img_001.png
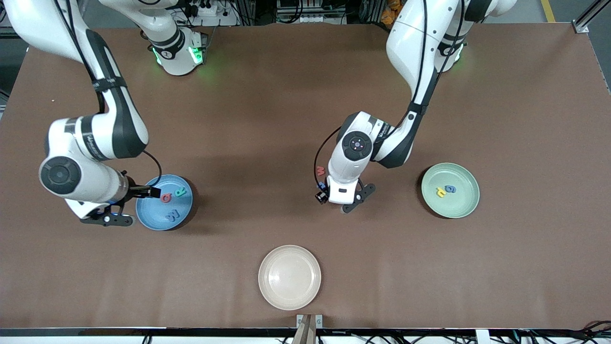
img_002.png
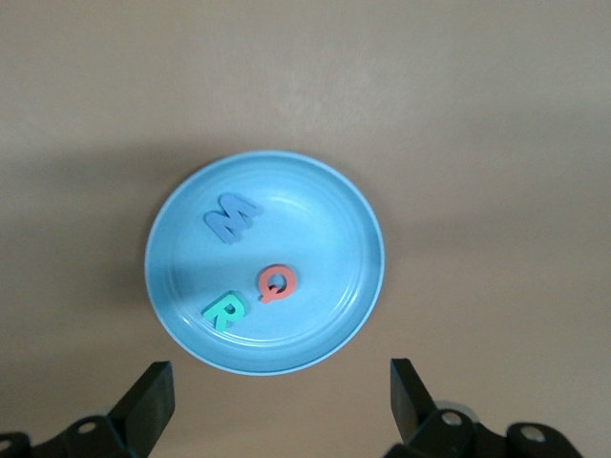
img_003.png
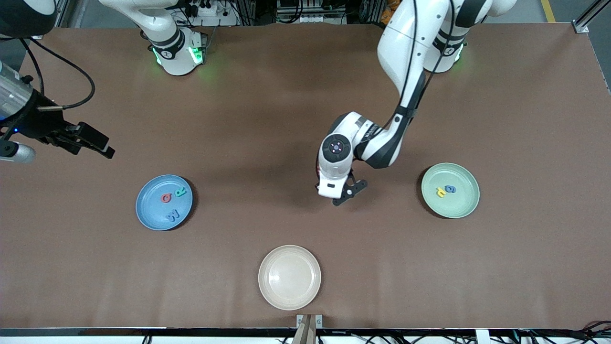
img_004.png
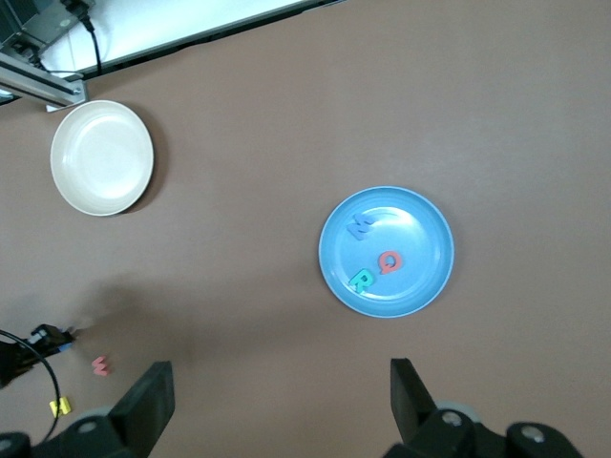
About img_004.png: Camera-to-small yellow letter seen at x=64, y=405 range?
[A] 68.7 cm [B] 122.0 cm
[A] 68.7 cm
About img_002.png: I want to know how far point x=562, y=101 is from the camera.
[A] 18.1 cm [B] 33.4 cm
[B] 33.4 cm
